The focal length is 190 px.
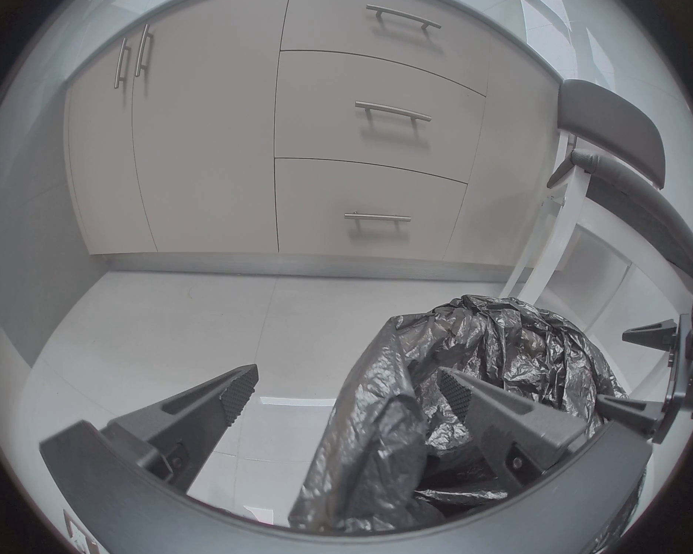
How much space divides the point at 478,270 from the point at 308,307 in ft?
2.00

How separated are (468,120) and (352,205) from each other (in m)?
0.34

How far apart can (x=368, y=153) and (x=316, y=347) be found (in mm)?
412

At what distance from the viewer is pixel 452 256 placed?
0.52m

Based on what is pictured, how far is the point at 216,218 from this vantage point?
38.6 centimetres

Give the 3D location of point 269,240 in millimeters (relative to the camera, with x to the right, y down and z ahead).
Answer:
(-184, -87, 437)

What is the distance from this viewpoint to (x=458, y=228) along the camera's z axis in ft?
1.54

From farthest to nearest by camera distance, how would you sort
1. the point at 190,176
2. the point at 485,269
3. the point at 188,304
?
the point at 485,269 > the point at 188,304 > the point at 190,176

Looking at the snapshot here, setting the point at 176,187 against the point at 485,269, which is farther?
the point at 485,269

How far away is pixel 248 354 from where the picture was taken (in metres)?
0.34

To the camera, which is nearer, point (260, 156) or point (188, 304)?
point (260, 156)

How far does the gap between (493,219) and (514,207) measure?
93 millimetres

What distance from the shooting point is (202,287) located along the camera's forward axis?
0.48m

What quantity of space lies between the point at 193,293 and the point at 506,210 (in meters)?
0.93

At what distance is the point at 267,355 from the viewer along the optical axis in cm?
34.7

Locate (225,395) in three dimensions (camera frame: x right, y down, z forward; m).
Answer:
(-0.050, 0.050, 0.064)

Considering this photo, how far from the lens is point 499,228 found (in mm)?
479

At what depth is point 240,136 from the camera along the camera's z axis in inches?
11.66

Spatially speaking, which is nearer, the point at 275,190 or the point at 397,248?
the point at 275,190

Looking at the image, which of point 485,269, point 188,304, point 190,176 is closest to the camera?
point 190,176

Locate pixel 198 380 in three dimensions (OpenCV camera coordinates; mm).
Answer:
(-275, 195, 275)

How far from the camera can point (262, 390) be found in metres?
0.29

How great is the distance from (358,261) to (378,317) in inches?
6.90
